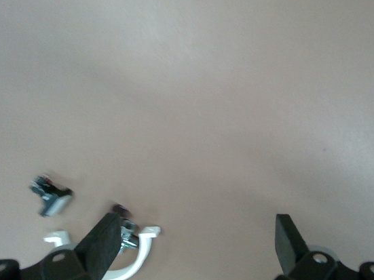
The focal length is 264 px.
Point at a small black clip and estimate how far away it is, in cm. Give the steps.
Location: (50, 194)
Edge pixels: (29, 188), (64, 207)
Apparent span = sqrt((64 - 29)^2 + (207 - 188)^2) = 40 px
True span ≈ 6.4 cm
Depth = focal length * true span / apparent span = 264 * 6.4 / 40 = 42.2 cm
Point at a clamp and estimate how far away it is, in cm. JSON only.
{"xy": [144, 249], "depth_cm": 43.7}
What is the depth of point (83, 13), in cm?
41.3
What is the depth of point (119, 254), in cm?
46.7
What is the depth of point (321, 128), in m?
0.407
